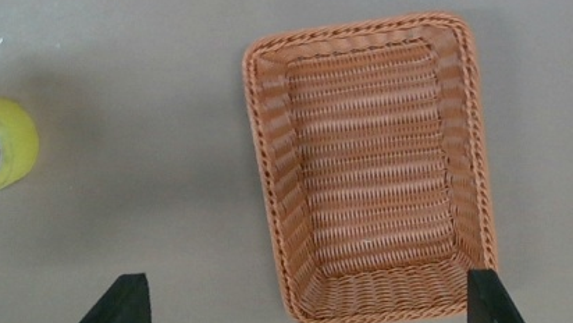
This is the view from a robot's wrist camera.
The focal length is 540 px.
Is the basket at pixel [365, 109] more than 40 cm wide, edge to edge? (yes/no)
No.

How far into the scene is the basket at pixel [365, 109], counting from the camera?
24.8 in.

